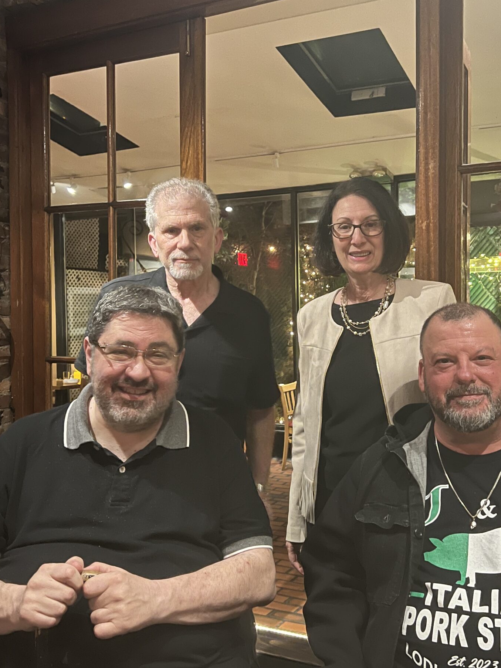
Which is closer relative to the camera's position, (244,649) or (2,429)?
(244,649)

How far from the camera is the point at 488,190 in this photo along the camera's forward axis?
6.70ft

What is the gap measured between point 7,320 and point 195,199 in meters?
1.30

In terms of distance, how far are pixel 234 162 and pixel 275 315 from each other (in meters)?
0.66

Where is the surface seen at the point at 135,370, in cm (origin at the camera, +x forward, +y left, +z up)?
(156, 26, -8)

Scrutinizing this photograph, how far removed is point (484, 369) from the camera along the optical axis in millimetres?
1553

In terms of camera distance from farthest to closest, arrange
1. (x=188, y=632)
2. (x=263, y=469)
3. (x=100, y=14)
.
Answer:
1. (x=100, y=14)
2. (x=263, y=469)
3. (x=188, y=632)

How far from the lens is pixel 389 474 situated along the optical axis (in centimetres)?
166

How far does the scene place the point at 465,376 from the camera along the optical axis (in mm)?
1554

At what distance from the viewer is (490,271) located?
2027mm

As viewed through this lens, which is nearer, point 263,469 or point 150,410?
point 150,410

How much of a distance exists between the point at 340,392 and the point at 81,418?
0.70 metres

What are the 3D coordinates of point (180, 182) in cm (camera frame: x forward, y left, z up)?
(208, 21, 47)

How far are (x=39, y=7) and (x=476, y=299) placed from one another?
2106 mm

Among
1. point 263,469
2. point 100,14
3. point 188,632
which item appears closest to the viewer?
point 188,632

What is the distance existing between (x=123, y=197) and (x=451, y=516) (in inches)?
66.7

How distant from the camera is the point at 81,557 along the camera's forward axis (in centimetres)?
155

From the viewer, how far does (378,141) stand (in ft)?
6.89

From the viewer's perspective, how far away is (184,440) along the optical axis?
165 centimetres

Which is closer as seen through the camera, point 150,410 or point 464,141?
point 150,410

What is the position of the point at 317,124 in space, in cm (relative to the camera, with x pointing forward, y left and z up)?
(230, -23, 72)

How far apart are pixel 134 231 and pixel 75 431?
1.05 metres

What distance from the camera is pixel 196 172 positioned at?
8.10 feet
